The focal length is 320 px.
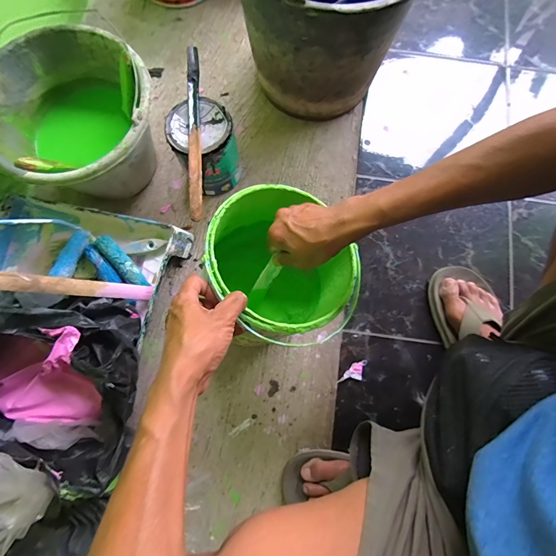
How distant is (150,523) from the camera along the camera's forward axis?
7.07 inches

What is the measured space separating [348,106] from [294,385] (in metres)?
0.538

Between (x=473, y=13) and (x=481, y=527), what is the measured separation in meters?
0.940

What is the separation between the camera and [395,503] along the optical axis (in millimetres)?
292

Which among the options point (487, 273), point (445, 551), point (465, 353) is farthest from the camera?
point (487, 273)

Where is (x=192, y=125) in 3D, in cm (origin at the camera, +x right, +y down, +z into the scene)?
(-12.8, -23.0, 48.1)

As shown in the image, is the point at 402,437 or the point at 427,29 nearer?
the point at 402,437

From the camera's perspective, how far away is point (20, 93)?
0.513 meters

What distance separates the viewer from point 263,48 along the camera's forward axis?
522mm

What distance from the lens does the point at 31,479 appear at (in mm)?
346

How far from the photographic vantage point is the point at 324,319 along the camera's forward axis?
14.41 inches

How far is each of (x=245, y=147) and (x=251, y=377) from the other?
0.441 m

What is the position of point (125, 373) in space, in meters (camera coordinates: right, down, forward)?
(-0.192, 0.121, 0.403)

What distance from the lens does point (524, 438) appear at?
0.266m

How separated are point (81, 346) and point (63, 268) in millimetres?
166

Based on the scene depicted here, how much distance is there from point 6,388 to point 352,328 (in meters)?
0.527

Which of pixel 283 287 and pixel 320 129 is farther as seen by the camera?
pixel 320 129

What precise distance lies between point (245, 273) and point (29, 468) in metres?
0.356

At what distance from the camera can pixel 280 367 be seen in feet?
1.792

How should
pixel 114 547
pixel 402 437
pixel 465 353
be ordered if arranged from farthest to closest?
pixel 402 437
pixel 465 353
pixel 114 547

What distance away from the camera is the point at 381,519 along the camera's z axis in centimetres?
27.4

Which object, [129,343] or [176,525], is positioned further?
[129,343]

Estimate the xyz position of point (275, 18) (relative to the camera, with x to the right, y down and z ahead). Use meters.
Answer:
(-0.003, -0.364, 0.448)
